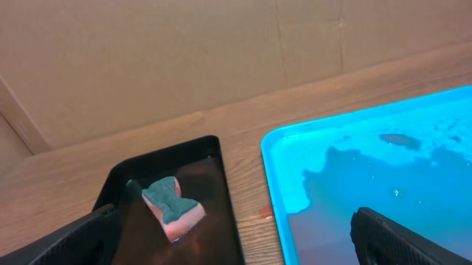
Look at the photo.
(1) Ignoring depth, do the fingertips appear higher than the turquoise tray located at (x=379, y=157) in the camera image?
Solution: No.
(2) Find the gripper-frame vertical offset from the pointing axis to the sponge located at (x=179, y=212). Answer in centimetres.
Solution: 14.3 cm down.
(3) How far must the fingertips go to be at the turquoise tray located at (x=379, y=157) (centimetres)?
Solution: 30.1 cm.
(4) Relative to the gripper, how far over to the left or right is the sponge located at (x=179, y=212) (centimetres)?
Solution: 7.0 cm to the left.
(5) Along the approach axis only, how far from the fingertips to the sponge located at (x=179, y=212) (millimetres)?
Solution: 149 mm.
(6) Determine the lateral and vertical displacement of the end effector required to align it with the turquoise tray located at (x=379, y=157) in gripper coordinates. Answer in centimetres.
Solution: 19.4 cm to the right, then 10.1 cm down.
